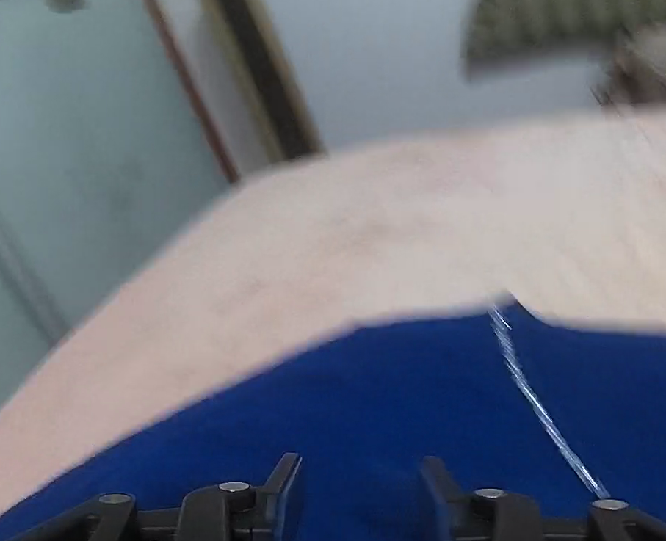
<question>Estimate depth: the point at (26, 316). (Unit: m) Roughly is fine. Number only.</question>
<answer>0.91</answer>
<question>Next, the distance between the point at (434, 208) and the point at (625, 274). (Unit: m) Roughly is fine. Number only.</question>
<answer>0.19</answer>
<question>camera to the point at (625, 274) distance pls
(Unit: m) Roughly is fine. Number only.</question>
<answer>0.28</answer>
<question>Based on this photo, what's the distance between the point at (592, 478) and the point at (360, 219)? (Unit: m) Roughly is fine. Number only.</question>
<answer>0.34</answer>
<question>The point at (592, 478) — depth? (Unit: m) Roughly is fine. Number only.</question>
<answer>0.18</answer>
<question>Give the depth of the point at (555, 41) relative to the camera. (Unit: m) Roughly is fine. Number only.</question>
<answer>1.16</answer>
